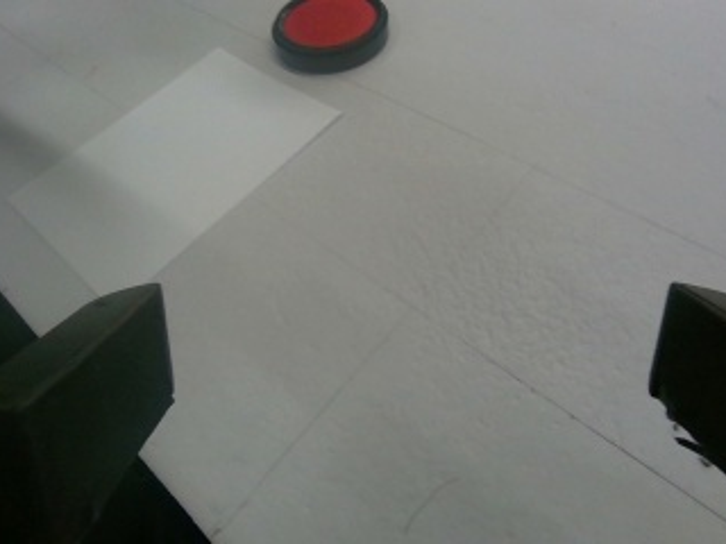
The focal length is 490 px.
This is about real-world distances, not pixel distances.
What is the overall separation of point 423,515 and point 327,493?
32 mm

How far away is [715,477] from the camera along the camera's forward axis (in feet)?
0.502

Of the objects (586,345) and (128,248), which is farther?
(128,248)

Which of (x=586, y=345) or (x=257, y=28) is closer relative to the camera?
(x=586, y=345)

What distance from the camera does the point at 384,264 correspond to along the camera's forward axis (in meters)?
0.209

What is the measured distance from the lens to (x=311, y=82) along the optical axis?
27.7 cm

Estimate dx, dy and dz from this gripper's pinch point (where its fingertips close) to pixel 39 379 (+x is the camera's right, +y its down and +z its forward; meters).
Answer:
(-0.044, 0.005, -0.060)

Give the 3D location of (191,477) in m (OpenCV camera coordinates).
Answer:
(-0.060, 0.072, 0.172)

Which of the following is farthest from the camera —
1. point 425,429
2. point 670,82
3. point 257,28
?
point 257,28

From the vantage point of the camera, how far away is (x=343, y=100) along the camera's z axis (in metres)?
0.266

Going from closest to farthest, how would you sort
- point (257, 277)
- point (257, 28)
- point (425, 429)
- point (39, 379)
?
point (39, 379) → point (425, 429) → point (257, 277) → point (257, 28)

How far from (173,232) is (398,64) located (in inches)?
6.06

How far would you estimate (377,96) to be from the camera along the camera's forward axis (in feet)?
0.870

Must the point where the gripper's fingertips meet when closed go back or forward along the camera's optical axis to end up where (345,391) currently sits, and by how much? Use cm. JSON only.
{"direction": "forward", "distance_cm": 7.0}

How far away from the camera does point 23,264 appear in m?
0.232

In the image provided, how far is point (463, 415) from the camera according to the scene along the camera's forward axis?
17.2 centimetres

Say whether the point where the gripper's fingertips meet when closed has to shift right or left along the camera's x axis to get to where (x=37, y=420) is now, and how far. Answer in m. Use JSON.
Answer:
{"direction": "left", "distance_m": 0.043}

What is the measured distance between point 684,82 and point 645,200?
0.272ft

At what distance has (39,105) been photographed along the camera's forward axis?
295 mm

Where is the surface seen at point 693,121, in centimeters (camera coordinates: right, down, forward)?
(15.6, -7.1, 23.1)

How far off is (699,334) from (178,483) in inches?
6.44

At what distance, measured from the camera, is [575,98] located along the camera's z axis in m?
0.248

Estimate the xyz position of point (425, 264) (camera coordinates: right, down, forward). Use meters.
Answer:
(0.026, -0.003, 0.207)

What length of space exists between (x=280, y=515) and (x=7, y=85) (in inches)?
12.46

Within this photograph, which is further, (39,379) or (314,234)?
(314,234)

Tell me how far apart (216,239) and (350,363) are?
8.9 centimetres

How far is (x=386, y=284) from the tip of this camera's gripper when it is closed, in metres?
0.091
